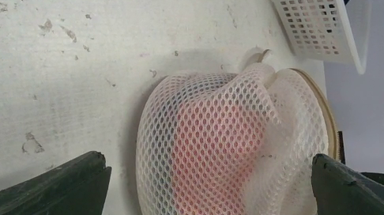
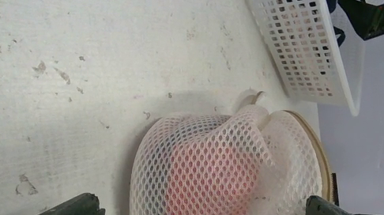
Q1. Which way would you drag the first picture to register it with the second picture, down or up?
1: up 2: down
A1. 2

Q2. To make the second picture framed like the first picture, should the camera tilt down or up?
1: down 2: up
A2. 1

